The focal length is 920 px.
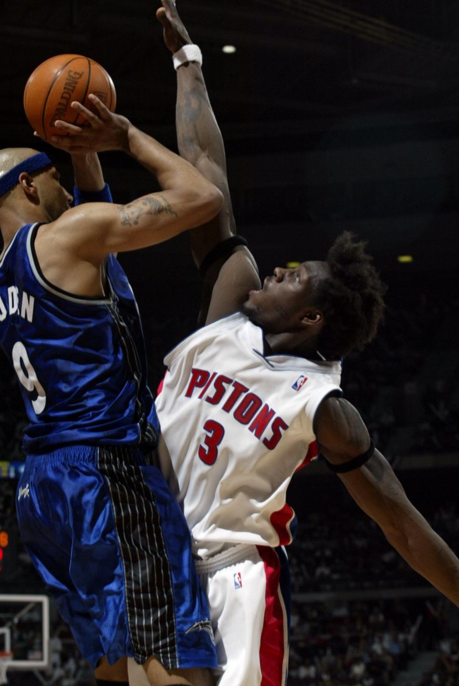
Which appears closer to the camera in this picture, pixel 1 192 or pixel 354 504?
pixel 1 192

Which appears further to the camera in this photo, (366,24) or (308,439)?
(366,24)

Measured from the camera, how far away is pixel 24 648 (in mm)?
12312

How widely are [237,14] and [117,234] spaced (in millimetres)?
14637

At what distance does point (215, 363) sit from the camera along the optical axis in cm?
330

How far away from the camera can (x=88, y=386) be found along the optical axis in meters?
2.91

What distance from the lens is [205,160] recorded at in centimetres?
361

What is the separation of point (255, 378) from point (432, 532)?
82cm

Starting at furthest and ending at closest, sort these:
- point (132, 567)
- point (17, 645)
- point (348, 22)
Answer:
1. point (348, 22)
2. point (17, 645)
3. point (132, 567)

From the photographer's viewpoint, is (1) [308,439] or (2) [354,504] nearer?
(1) [308,439]

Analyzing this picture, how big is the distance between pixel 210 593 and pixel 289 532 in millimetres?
379

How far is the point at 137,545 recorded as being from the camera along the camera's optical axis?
9.28ft

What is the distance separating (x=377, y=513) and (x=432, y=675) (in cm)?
1242

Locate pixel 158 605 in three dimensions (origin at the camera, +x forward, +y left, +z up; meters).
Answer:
(2.80, 0.22, -0.80)

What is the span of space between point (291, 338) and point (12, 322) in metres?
1.00

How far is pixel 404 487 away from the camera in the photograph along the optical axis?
751 inches

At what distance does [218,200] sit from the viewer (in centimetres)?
301

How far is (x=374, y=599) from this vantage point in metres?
17.0

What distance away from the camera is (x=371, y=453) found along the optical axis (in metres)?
3.30

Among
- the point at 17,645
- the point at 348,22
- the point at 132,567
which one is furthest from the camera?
the point at 348,22

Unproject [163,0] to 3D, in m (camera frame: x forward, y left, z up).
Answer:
(3.74, 0.27, 1.40)

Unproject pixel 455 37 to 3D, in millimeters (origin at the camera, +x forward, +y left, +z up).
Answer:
(17523, -4318, 5836)

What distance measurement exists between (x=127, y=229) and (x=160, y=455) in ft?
2.79
